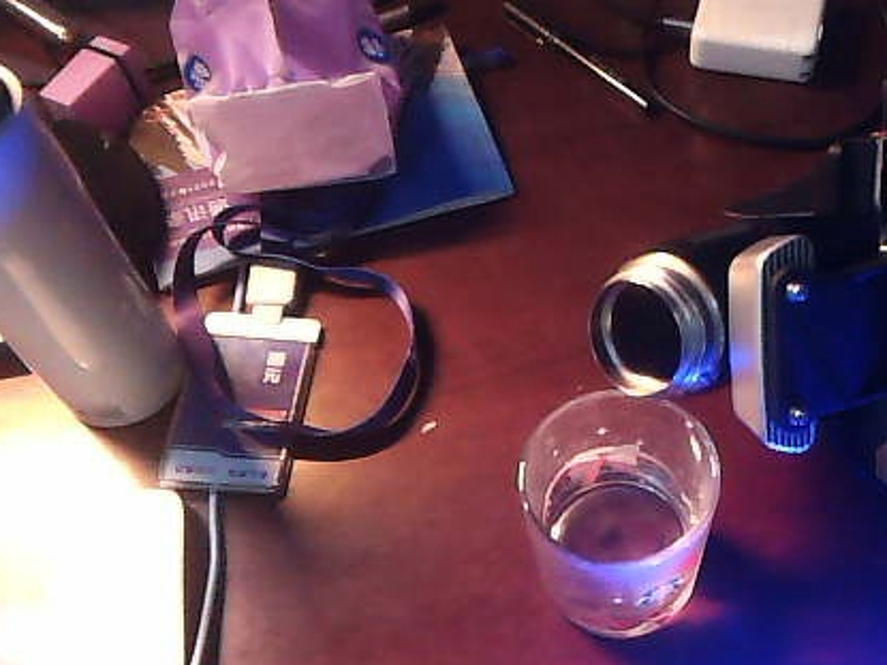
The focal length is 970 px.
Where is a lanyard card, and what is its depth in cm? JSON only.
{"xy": [251, 379], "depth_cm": 50.9}
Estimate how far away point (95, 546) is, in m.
0.459
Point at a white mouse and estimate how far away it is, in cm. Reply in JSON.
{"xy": [118, 614], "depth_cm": 44.1}
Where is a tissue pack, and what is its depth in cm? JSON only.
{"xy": [283, 58], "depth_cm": 50.6}
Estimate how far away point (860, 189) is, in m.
0.381
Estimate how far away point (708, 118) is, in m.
0.602
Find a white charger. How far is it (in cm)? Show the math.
Position in the image: (759, 16)
Opposite edges: (694, 13), (822, 29)
Span in pixels = sqrt((822 - 694)**2 + (29 - 13)**2) = 129 px
Actual span ~ 8.0 cm
Depth = focal length * actual span / span in pixels = 970 * 8.0 / 129 = 60.2 cm
